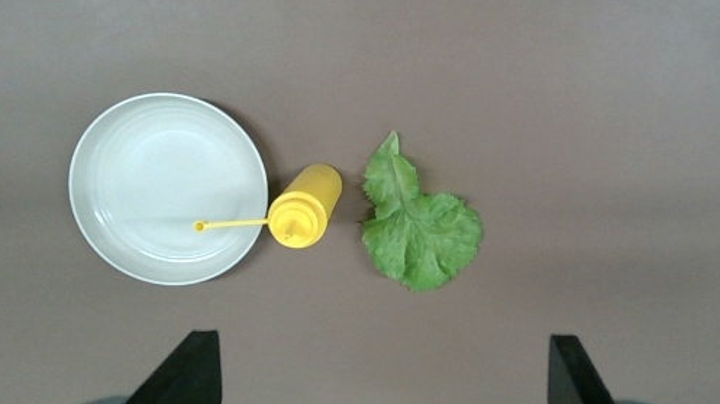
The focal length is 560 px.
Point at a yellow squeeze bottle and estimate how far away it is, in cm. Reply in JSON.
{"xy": [299, 213], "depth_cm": 44.3}
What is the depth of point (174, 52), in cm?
57.0
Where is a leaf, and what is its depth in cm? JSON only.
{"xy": [420, 236], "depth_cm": 59.0}
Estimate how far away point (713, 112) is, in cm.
59.8
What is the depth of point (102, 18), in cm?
56.3
